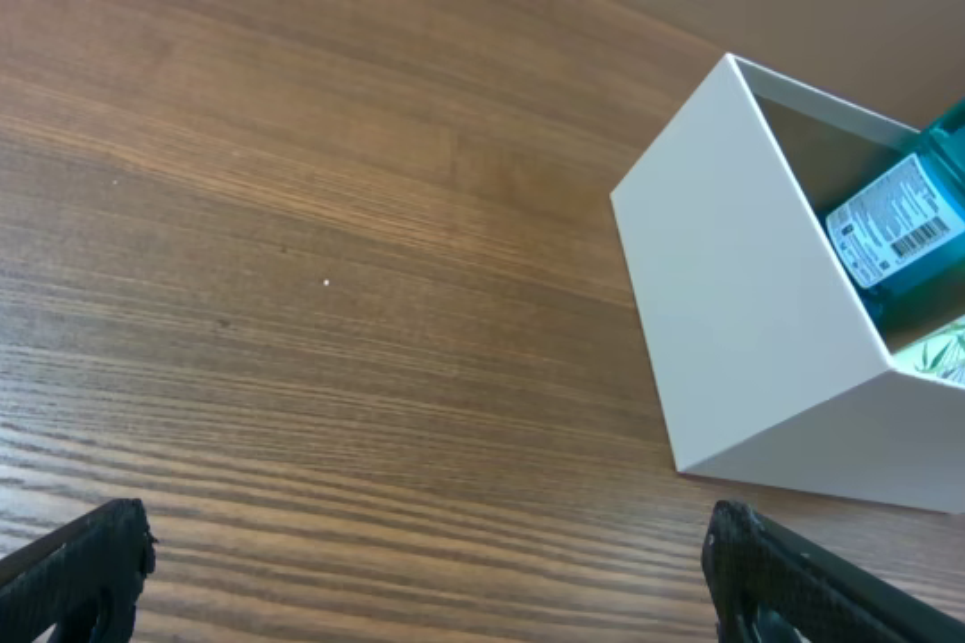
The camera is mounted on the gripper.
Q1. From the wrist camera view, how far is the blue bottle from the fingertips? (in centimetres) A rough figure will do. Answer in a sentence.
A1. Distance is 35 centimetres.

